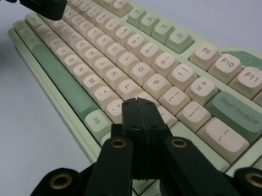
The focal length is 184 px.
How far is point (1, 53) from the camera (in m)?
0.262
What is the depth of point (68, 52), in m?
0.191
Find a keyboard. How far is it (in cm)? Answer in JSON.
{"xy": [119, 63], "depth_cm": 17.0}
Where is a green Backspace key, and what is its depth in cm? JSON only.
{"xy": [239, 112], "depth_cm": 11.9}
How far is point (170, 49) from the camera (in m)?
0.167
